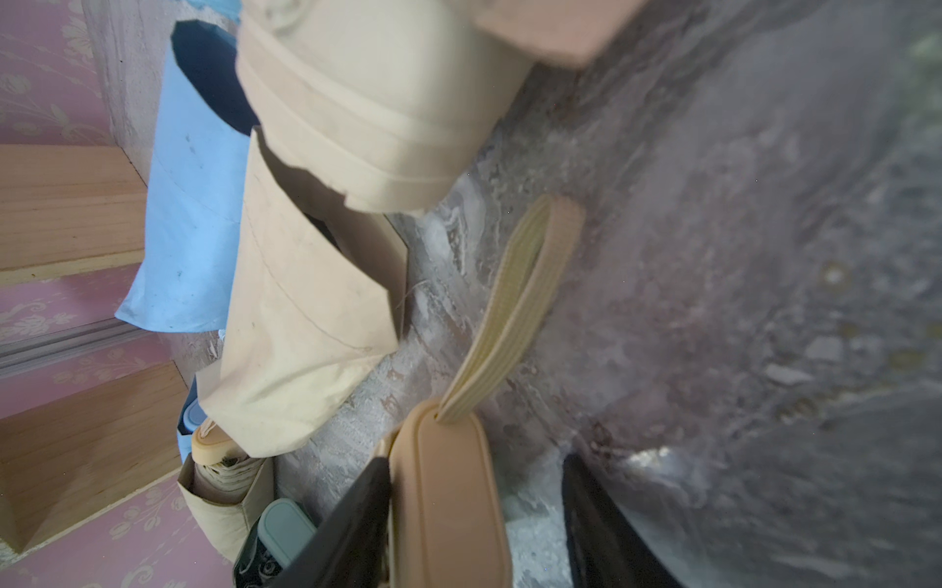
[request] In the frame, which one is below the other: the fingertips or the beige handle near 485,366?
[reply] the fingertips
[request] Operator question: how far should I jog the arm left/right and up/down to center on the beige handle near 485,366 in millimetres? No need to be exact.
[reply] 3 mm to the right, 34 mm up
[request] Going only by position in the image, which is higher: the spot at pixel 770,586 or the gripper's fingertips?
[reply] the gripper's fingertips
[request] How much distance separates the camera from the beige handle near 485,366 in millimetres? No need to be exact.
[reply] approximately 83 mm
